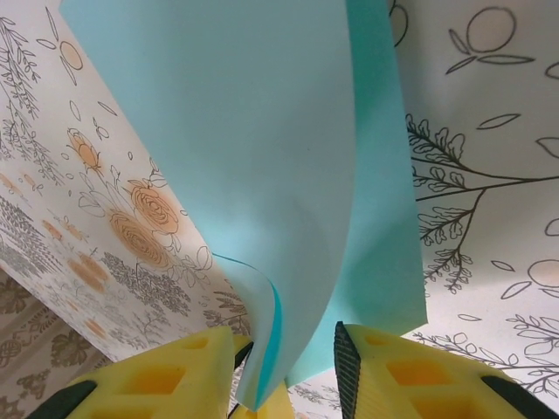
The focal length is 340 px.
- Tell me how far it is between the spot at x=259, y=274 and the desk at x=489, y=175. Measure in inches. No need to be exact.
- 3 inches
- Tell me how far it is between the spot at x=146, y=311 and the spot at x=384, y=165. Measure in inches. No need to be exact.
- 10 inches
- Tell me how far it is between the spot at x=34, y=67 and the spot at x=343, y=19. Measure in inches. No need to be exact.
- 5 inches
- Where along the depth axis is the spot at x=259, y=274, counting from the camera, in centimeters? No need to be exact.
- 13 centimeters
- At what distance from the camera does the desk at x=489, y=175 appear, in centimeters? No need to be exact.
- 7 centimeters
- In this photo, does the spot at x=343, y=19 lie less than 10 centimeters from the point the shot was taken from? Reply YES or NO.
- YES
